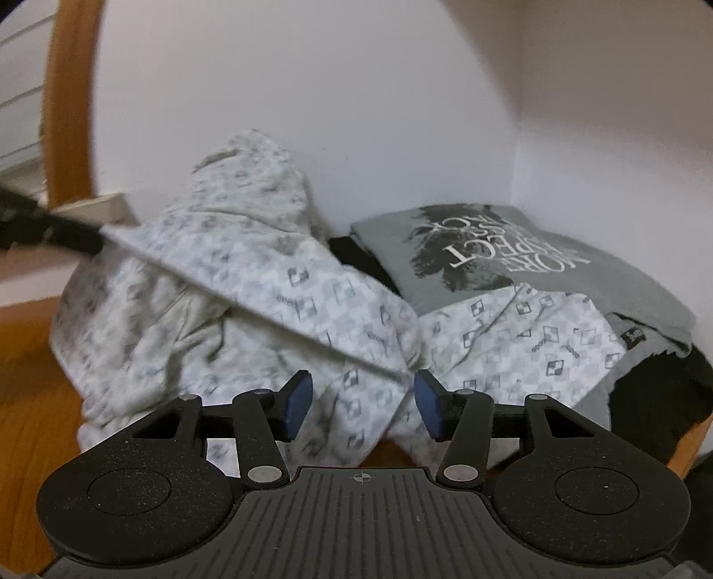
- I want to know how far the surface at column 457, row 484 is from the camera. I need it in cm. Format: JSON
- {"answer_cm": 5.1}
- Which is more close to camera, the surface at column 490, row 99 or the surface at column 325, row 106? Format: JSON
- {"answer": "surface at column 325, row 106"}
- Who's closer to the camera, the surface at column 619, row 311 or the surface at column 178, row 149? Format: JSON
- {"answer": "surface at column 619, row 311"}
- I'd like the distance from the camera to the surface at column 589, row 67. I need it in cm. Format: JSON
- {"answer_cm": 29.8}
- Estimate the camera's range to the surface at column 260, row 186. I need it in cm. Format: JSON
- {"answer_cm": 26.1}
